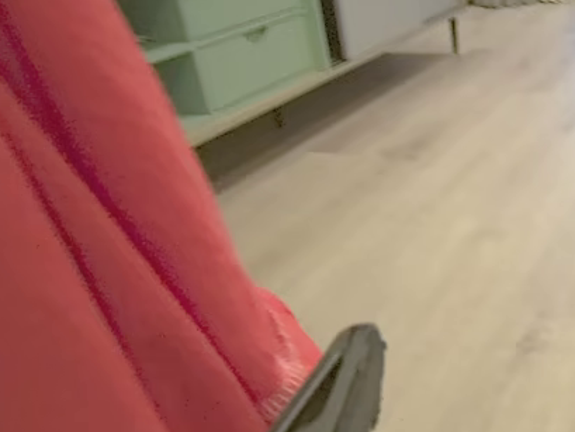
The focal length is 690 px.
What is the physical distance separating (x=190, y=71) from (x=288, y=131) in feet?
1.877

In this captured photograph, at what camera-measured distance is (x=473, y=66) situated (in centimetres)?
259.3

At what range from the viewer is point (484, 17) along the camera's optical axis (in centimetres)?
351.5

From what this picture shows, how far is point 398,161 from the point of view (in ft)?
5.976

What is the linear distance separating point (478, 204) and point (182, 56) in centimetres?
71.9

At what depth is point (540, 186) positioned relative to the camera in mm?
1508

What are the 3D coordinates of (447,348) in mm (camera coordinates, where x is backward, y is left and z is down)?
(-1039, -235, 202)

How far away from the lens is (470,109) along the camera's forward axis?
212.3 centimetres

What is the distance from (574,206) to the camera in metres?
1.379

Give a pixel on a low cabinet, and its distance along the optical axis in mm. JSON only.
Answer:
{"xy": [277, 11], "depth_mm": 1863}

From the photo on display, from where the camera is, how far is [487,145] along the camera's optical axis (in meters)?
1.814

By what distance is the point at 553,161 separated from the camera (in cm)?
163.8

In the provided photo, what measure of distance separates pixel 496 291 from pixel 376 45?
126.9 centimetres

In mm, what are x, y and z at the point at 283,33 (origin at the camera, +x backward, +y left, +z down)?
(-1893, 3, -464)
